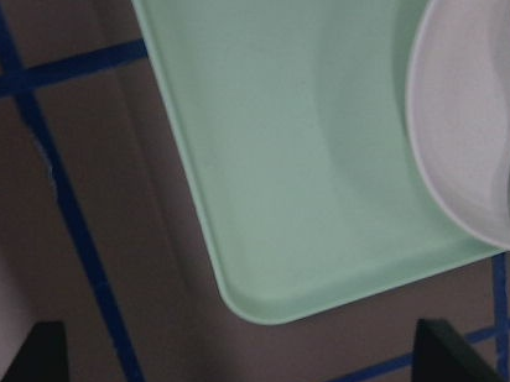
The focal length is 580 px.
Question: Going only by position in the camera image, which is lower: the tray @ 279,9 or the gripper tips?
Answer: the gripper tips

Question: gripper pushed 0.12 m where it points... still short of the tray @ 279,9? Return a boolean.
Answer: true

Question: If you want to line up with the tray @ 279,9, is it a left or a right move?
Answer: right

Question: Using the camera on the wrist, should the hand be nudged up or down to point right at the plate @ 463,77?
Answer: up

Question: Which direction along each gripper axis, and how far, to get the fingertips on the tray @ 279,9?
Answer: right: 0.025 m, up: 0.102 m, forward: 0.147 m

